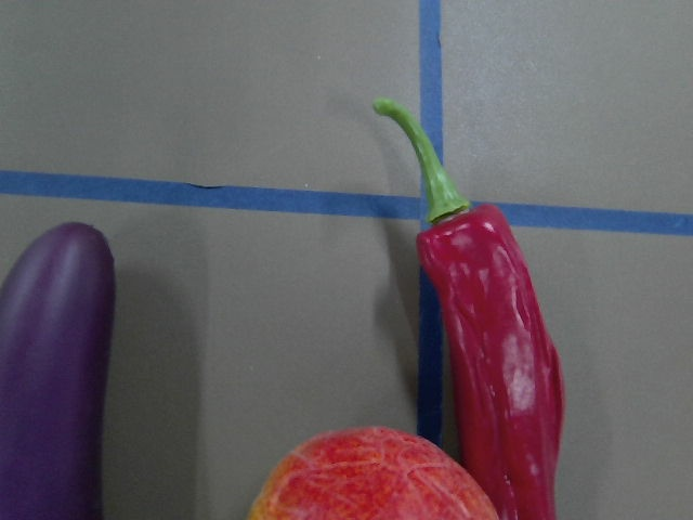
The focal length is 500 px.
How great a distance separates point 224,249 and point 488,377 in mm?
112

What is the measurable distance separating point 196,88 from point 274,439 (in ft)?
0.491

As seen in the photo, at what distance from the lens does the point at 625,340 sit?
20.6 cm

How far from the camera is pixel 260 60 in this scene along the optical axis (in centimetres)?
22.1

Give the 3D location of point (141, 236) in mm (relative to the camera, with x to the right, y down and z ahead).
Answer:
(-83, -9, 202)

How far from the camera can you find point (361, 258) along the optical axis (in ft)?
0.676

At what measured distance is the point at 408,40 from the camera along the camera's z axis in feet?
0.745

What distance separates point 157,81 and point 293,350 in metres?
0.130

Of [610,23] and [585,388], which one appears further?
[610,23]

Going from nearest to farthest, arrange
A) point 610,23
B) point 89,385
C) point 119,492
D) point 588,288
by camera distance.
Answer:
1. point 89,385
2. point 119,492
3. point 588,288
4. point 610,23

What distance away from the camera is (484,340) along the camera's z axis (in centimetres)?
17.1

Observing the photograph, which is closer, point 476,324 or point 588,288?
point 476,324

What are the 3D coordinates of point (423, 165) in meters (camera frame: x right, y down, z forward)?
(0.029, -0.035, 0.190)

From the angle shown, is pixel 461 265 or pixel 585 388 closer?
pixel 461 265

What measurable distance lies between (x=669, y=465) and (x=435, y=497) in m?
0.128

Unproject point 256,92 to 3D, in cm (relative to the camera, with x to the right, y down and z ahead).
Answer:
(-4.0, -7.2, 21.8)

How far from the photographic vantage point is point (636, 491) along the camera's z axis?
19.4 cm

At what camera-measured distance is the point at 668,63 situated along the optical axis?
0.234m

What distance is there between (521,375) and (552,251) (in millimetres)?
66

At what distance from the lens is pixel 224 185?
209 mm

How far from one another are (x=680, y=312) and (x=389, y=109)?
14.9cm

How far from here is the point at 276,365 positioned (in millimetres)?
195

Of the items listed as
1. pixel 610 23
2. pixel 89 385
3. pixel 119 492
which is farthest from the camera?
pixel 610 23
